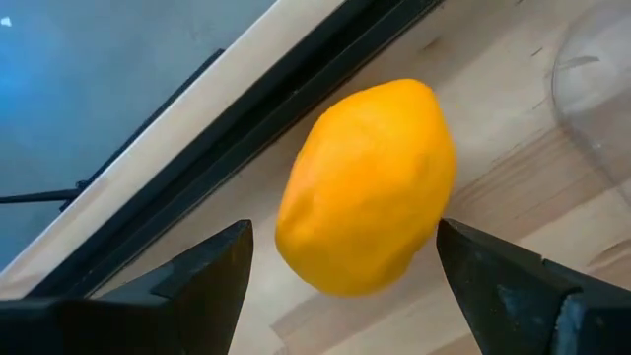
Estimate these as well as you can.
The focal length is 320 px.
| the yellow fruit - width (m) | 0.051 |
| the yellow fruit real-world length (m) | 0.078 |
